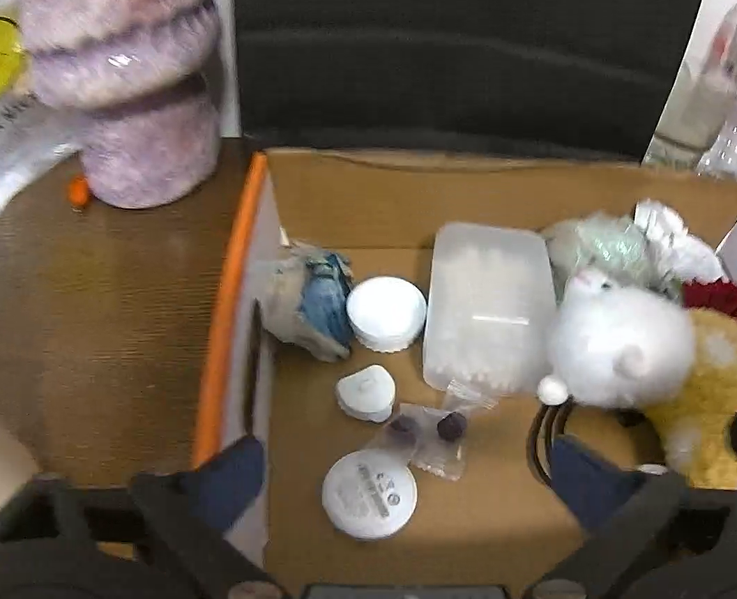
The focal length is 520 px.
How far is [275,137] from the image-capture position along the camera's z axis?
298 millimetres

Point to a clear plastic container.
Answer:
(489, 301)

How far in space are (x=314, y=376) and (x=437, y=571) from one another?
0.367 ft

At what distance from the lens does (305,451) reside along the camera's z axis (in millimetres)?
234

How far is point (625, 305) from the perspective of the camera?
19.8 cm

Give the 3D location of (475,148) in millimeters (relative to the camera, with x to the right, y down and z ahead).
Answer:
(63, -91, 298)

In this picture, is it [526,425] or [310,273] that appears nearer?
[526,425]

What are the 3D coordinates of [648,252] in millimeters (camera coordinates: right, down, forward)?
(174, -30, 290)

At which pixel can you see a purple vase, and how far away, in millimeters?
(126, 57), 251 millimeters

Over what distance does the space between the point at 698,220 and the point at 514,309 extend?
0.18m

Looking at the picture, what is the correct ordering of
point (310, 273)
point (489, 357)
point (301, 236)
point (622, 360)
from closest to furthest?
point (622, 360), point (489, 357), point (310, 273), point (301, 236)

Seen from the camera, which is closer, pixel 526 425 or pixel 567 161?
pixel 526 425

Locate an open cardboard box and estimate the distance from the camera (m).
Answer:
(224, 322), 0.194 m

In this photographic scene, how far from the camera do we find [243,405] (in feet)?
0.66

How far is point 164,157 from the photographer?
326 mm

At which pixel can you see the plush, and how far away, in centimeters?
(635, 350), 19.0 centimeters

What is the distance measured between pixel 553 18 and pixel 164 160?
0.847 ft

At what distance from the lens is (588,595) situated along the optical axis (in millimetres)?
55

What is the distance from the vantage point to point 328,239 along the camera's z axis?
30.7 cm

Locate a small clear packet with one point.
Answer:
(433,430)

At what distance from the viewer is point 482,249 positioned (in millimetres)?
263

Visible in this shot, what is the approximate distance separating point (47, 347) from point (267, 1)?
233 mm
